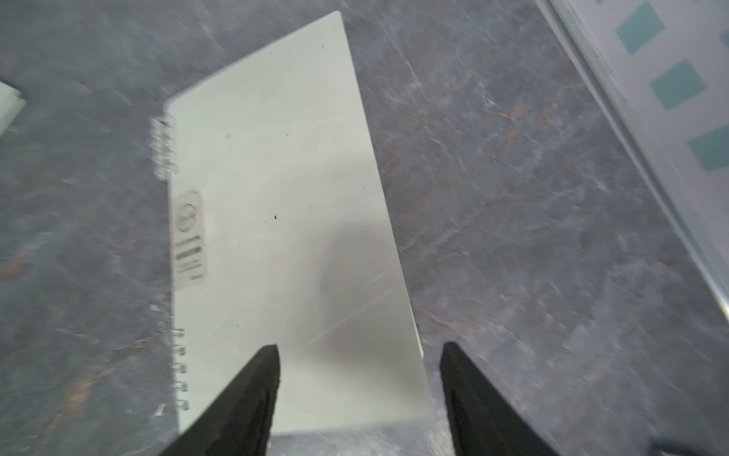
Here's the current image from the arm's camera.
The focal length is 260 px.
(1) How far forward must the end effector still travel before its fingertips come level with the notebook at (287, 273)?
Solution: 7.0 centimeters ahead.
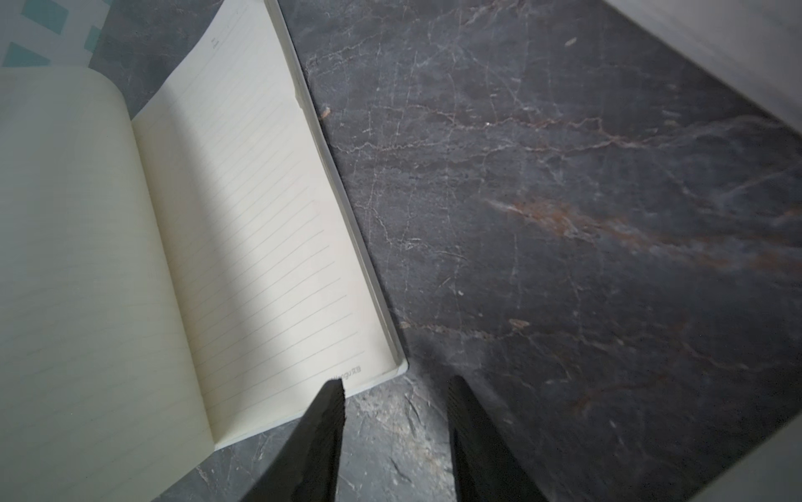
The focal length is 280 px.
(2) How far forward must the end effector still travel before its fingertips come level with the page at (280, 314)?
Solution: 5.8 centimeters ahead.
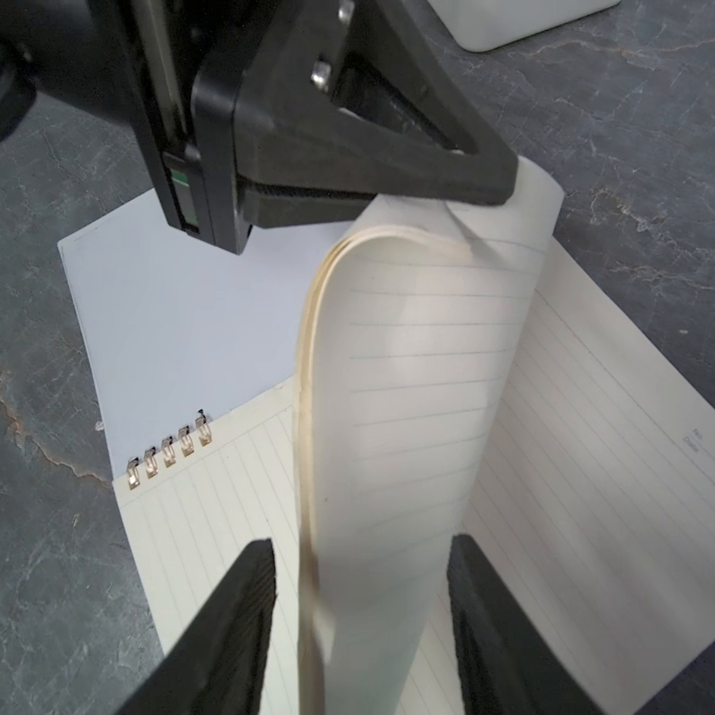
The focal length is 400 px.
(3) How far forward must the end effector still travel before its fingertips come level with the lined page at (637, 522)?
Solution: 6.4 centimeters ahead.
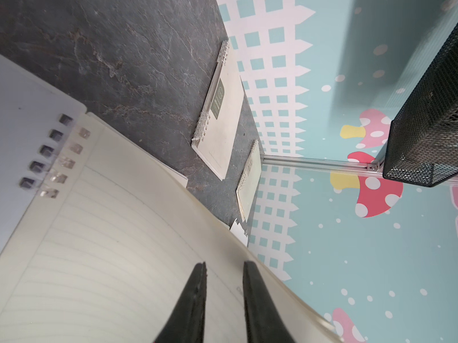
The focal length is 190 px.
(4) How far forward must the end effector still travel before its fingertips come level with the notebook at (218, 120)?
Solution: 28.1 centimeters ahead.
